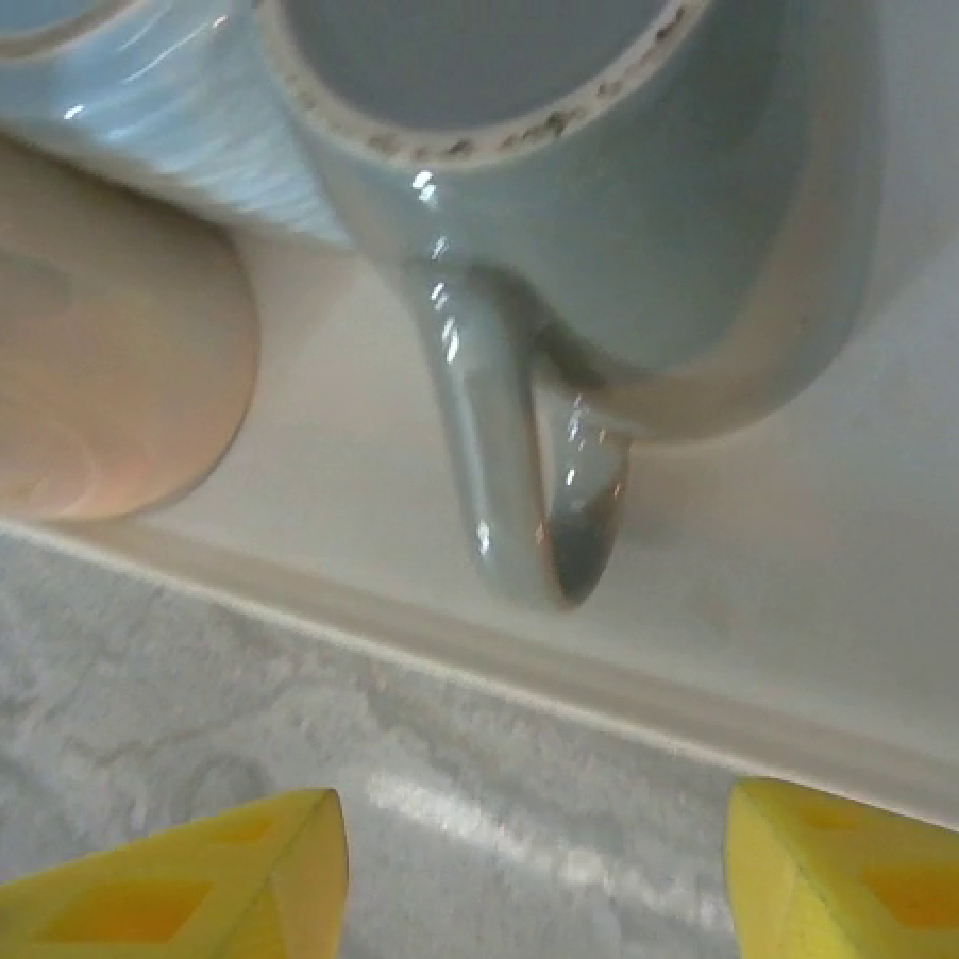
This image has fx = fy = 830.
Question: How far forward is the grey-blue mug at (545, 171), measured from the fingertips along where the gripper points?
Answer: About 0.014 meters

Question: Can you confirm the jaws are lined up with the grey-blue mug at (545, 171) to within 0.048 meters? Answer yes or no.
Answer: No

